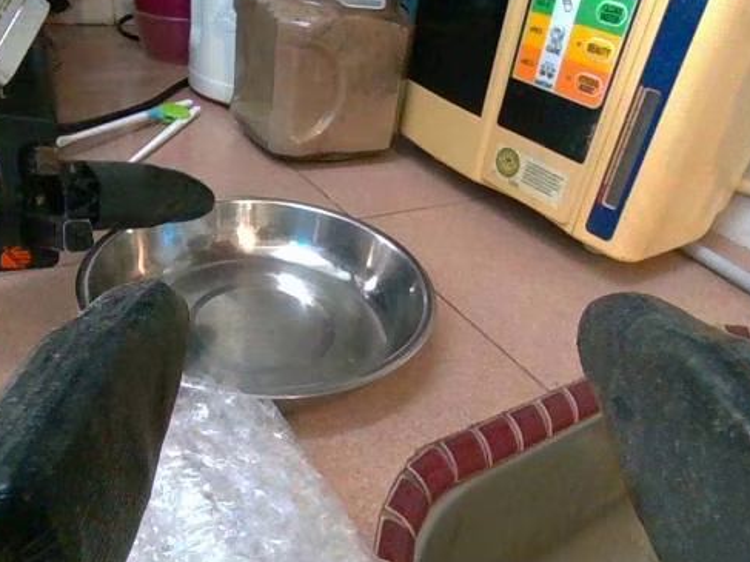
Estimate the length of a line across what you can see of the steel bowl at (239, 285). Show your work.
True span: about 15.4 cm
Edges: (102, 240), (419, 345)
Apparent span = sqrt((419 - 102)^2 + (345 - 240)^2) = 334 px
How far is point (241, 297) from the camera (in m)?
0.322
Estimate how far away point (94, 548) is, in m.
0.066
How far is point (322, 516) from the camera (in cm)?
18.2
